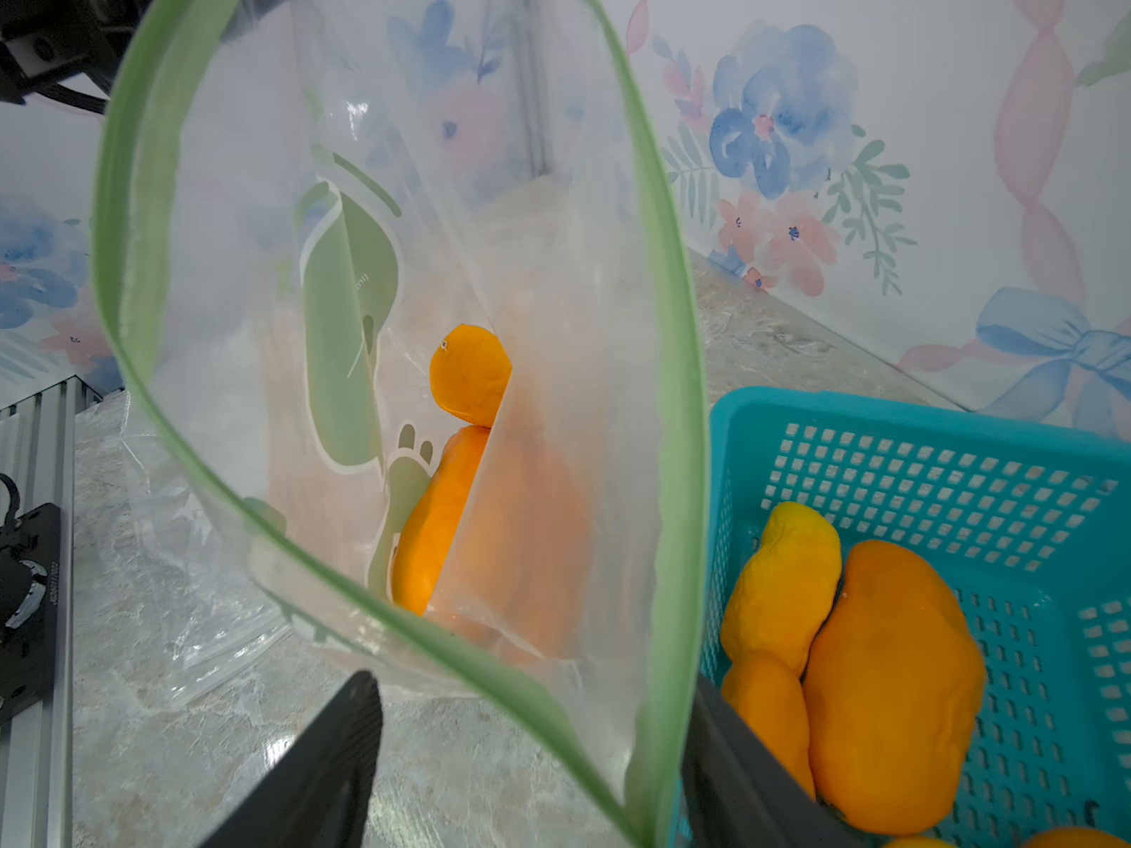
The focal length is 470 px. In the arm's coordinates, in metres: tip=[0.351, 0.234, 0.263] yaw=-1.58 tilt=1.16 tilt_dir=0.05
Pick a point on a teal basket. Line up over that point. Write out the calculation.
Teal basket: pixel (1079, 537)
Spot straight below the gripper: (585, 796)
Gap right in the image ≈ 0.310 m
Gap up in the image ≈ 0.118 m
Image right, in the arm's axes = (cos(yaw), sin(yaw)) = (cos(-1.58), sin(-1.58)) = (-0.009, -1.000)
Image up, in the arm's axes = (-sin(yaw), cos(yaw)) = (1.000, -0.009)
Move = gap right × image right + gap up × image up = 0.310 × (-0.009, -1.000) + 0.118 × (1.000, -0.009) = (0.115, -0.311) m
Goal = tip + move = (0.351, 0.234) + (0.115, -0.311) = (0.466, -0.077) m
Distance to move = √(0.115² + (-0.311)²) = 0.332 m
Lined up to begin with (within 0.02 m)? 0.332 ≥ 0.02, so no
